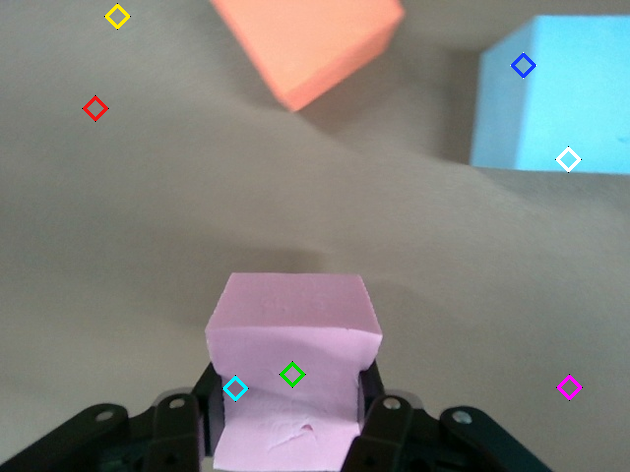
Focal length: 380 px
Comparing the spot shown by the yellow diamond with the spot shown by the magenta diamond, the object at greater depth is the spot shown by the magenta diamond.
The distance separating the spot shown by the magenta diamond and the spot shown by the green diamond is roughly 8 inches.
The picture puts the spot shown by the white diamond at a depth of 6 inches.
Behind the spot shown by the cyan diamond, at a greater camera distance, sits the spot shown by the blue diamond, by 1 inch.
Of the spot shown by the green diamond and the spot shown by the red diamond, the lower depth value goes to the spot shown by the green diamond.
